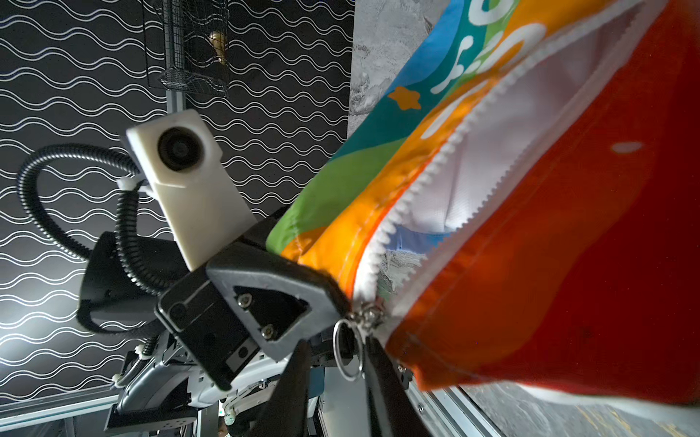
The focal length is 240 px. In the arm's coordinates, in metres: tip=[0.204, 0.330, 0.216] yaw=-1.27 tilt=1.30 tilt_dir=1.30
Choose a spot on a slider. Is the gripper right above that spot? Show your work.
Slider: at (369, 316)
Spot straight below the gripper: (630, 301)
Error right in the picture ≈ 0.016 m (measured in the arm's xy plane; from this camera angle, the point appears left of the landing spot)
Error up in the picture ≈ 0.016 m (measured in the arm's xy plane; from this camera angle, the point appears below the landing spot)
Picture right, in the arm's axes = (cos(yaw), sin(yaw)) = (cos(-1.27), sin(-1.27)) = (0.296, -0.955)
Picture up, in the arm's axes = (-sin(yaw), cos(yaw)) = (0.955, 0.296)
Move = error right × picture right + error up × picture up = 0.016 × (0.296, -0.955) + 0.016 × (0.955, 0.296) = (0.020, -0.011) m
Goal = tip + move = (0.204, 0.330) + (0.020, -0.011) = (0.224, 0.319) m
Length of the move = √(0.020² + (-0.011)²) = 0.023 m
Lined up (within 0.02 m)? 0.023 ≥ 0.02, so no
